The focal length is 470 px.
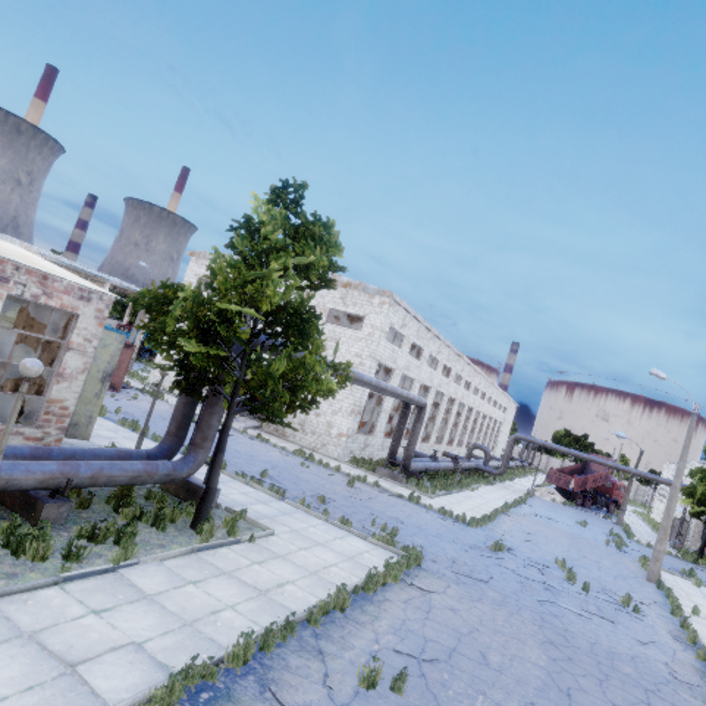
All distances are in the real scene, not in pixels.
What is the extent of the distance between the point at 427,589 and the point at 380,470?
1578cm

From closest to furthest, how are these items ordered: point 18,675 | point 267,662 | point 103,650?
point 18,675 → point 103,650 → point 267,662

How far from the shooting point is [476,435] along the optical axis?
6221 cm

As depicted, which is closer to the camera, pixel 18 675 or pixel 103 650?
pixel 18 675

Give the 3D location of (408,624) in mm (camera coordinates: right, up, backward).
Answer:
(1253, -5990, -10111)

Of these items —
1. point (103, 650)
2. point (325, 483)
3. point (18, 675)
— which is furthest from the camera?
point (325, 483)

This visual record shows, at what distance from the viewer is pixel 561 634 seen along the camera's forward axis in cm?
1192

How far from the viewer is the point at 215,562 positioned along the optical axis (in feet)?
34.5

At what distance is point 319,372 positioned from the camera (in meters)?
11.5

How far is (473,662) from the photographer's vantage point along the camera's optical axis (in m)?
9.22

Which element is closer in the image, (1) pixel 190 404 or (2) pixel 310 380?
(2) pixel 310 380

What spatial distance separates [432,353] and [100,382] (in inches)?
1094

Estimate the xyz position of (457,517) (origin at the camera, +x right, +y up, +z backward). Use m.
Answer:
(5.08, -7.97, -22.12)

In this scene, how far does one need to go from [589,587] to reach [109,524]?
1578cm

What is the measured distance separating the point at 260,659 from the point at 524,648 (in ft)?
21.6

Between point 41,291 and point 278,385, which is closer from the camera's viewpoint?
point 278,385

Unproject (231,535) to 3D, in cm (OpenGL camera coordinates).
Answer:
(-308, -471, -1225)

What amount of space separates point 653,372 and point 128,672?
2526 cm

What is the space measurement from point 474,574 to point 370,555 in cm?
378

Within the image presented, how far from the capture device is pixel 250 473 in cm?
1936

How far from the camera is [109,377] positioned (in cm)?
1708

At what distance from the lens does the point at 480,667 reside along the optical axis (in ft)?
29.9

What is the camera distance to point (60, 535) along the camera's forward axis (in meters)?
9.86
